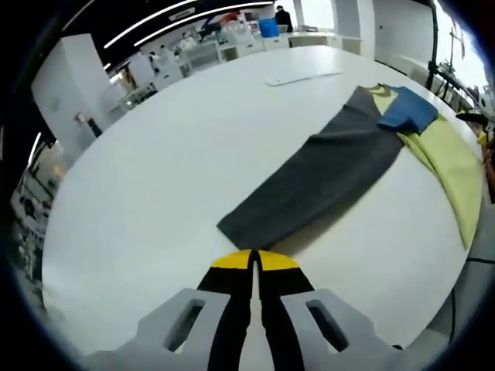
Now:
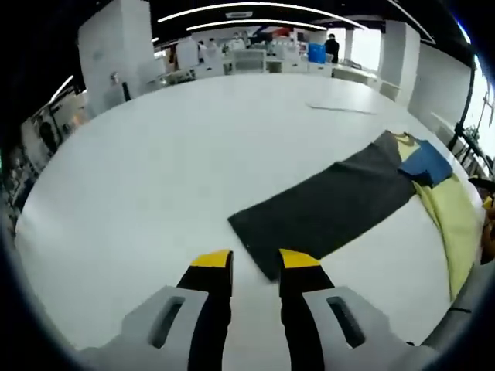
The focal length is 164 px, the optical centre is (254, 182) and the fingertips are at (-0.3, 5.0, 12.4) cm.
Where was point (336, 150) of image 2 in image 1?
[308, 123]
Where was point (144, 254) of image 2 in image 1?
[155, 280]
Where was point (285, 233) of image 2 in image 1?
[274, 223]
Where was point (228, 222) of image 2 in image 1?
[218, 228]
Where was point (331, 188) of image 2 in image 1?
[312, 165]
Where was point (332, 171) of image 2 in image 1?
[310, 146]
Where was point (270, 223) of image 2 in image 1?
[258, 218]
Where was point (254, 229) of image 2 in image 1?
[244, 228]
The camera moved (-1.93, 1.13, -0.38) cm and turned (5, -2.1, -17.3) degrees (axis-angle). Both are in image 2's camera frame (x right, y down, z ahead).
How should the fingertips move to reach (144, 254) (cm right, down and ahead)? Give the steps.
In image 1: (155, 280)
Lens distortion: too large to triangulate
Depth by eye ≈ 15.2 cm
Right of the camera ≈ -13.3 cm
Down from the camera ≈ 8.7 cm
From the fingertips = (right, down, depth) - fingertips = (-13.3, 8.7, 15.2) - (-0.3, 5.0, 12.4) = (-13.0, 3.7, 2.8) cm
Would closing now pinch that exact spot? no
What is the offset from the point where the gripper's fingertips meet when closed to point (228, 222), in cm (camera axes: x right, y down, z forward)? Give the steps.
In image 1: (218, 228)
Lens distortion: small
With the camera's turn undone = (218, 228) rotated by (-5, 2.1, 17.3) degrees = (209, 231)
Disparity in x = 209 - 228 = -19 px
Pixels from centre = 209 - 254 = -45 px
Depth = (focal length · move right - pixels from centre · move ahead) / disparity = (164 · (-1.93) - (-45) · (-0.38)) / (-19) = (-316.52 - 17.1) / (-19) = -333.62 / (-19) = 17.6 cm
Right of the camera = (x - centre x) · depth / focal length = (228 - 254) · 17.6 / 164 = -2.8 cm
Down from the camera = (y - centre y) · depth / focal length = (222 - 182) · 17.6 / 164 = 4.3 cm
From the fingertips = (right, down, depth) - fingertips = (-2.8, 4.3, 17.6) - (-0.3, 5.0, 12.4) = (-2.5, -0.7, 5.2) cm
Would closing now pinch that exact spot? no
